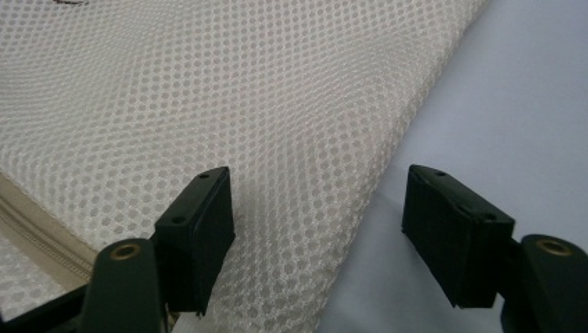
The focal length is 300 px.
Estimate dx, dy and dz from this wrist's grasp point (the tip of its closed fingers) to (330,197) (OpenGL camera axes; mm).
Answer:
(4, -2, 11)

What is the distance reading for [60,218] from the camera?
10.7 centimetres

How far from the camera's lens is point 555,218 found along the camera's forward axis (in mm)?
129

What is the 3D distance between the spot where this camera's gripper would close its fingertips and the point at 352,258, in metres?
0.034

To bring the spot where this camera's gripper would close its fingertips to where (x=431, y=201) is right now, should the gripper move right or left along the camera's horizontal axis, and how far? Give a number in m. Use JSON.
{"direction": "right", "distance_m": 0.030}

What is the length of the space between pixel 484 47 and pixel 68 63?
244 mm

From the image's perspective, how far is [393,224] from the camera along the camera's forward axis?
120 mm

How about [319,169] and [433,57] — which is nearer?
[319,169]

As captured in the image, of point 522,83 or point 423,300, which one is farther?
point 522,83

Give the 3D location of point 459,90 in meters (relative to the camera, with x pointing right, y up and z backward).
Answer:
(0.089, 0.041, -0.160)

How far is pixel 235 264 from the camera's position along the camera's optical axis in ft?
0.316

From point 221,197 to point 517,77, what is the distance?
175 mm

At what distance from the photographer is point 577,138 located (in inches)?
5.81

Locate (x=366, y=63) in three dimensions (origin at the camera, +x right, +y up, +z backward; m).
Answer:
(0.036, 0.051, -0.146)

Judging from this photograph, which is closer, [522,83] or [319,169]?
[319,169]

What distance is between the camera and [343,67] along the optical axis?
150 millimetres

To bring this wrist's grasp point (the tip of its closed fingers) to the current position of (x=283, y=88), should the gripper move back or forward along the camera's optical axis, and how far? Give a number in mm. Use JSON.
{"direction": "forward", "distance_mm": 42}

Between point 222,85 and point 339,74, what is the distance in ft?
0.198

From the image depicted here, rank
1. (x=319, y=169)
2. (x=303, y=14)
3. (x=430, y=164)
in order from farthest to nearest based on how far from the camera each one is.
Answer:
(x=303, y=14) → (x=430, y=164) → (x=319, y=169)

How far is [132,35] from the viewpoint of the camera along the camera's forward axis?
0.180 metres

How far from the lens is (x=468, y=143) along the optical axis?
14.5 centimetres

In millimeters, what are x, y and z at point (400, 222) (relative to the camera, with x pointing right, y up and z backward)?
(44, -22, -122)

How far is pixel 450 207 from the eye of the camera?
76mm

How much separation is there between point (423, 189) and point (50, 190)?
13.2cm

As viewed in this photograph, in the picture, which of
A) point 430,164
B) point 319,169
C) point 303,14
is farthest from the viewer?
point 303,14

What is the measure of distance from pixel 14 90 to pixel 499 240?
228 millimetres

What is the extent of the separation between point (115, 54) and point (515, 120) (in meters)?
0.222
